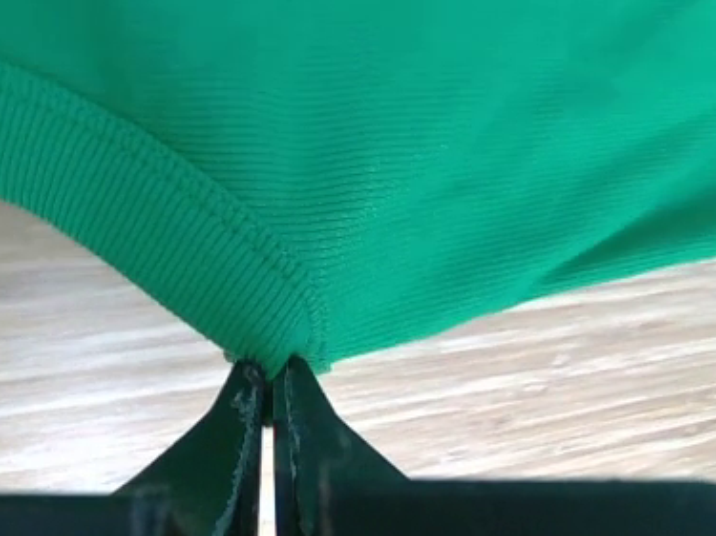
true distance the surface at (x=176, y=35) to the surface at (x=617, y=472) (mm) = 233
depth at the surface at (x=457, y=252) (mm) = 208
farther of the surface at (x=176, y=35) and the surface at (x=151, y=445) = surface at (x=151, y=445)
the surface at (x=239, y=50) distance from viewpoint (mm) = 163
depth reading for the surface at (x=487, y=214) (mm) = 208
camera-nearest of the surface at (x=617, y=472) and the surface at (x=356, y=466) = surface at (x=356, y=466)
